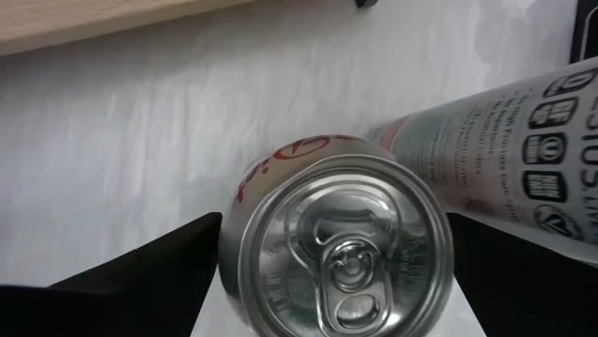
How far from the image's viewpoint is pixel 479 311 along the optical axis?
0.09m

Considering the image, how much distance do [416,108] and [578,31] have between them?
14.1cm

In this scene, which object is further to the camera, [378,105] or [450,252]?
[378,105]

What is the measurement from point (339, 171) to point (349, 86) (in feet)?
0.42

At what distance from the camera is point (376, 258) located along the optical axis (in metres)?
0.09

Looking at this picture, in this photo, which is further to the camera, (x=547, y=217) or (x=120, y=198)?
(x=120, y=198)

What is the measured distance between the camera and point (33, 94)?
0.551 feet

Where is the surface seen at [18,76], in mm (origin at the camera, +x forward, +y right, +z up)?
(167, -153, 50)

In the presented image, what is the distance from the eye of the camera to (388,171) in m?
0.09

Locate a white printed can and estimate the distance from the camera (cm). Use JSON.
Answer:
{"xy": [507, 122], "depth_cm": 8.7}

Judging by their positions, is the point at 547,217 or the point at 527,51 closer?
the point at 547,217

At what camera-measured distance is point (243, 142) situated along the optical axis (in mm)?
187

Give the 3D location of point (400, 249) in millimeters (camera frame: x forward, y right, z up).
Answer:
(88, 30, -24)

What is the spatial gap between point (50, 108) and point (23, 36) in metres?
0.06

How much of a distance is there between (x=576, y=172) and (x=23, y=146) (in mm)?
237

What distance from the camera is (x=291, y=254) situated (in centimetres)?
8.4

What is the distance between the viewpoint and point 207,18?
182 mm

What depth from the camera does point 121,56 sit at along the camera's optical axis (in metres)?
0.17
